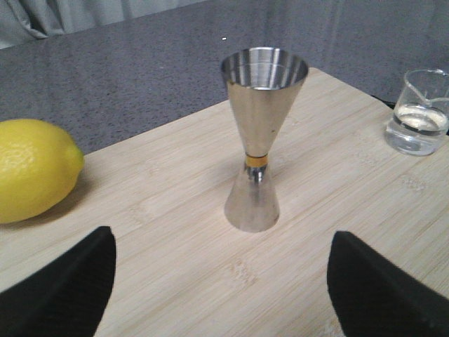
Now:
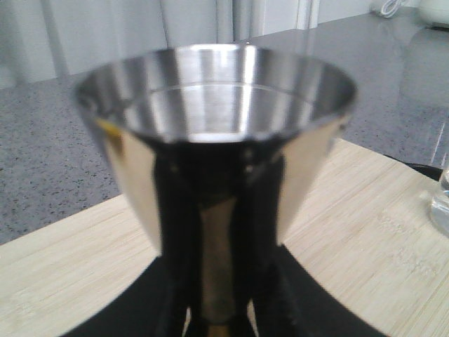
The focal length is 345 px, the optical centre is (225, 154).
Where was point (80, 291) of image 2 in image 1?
[179, 160]
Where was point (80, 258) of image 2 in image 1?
[176, 146]
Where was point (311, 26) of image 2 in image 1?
out of view
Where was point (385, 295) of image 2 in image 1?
[342, 172]
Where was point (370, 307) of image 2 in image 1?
[332, 177]
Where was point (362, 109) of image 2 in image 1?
[369, 57]
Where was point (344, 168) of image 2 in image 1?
[338, 103]
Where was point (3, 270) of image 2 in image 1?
[138, 149]
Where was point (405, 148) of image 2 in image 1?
[392, 91]
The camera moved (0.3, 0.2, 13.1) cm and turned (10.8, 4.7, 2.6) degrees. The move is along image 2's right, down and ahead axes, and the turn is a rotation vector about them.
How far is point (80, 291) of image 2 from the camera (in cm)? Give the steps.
Match in image 1: (179, 160)
Lens distortion: small
Without the rotation = (179, 160) rotated by (-10.8, -4.7, -2.6) degrees = (150, 229)
Parallax in x = 150 − 80 = 70 px
Pixels from centre = 150 − 225 = -75 px
Depth = (focal length × move right − pixels from centre × move ahead) ÷ parallax = (345 × 0.3 − (-75) × 13.1) ÷ 70 = (103.5 − (-982.5)) ÷ 70 = 1086 ÷ 70 = 15.5 cm
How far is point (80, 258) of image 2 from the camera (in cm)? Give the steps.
Match in image 1: (176, 146)
Lens distortion: small
Without the rotation = (176, 146) rotated by (-10.8, -4.7, -2.6) degrees = (147, 215)
Parallax in x = 147 − 80 = 67 px
Pixels from centre = 147 − 225 = -78 px
Depth = (focal length × move right − pixels from centre × move ahead) ÷ parallax = (345 × 0.3 − (-78) × 13.1) ÷ 67 = (103.5 − (-1021.8)) ÷ 67 = 1125.3 ÷ 67 = 16.8 cm
